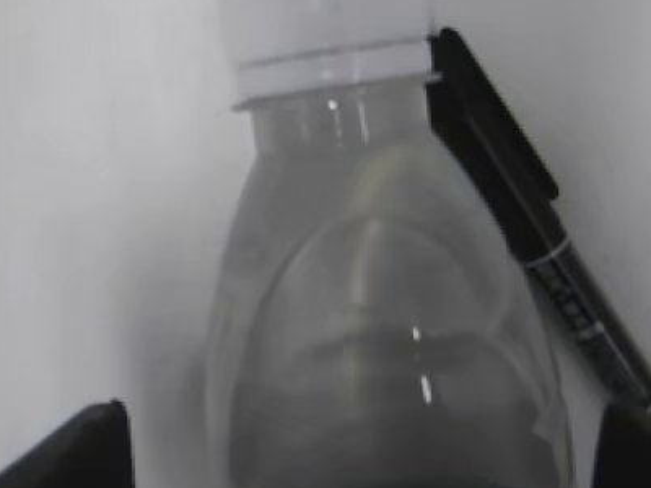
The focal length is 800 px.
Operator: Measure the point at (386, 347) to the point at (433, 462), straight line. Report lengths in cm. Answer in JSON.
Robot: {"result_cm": 1.8}
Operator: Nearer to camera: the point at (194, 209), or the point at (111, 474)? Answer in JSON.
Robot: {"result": "point at (111, 474)"}
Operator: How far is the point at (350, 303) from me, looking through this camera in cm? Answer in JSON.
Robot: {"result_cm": 11.6}
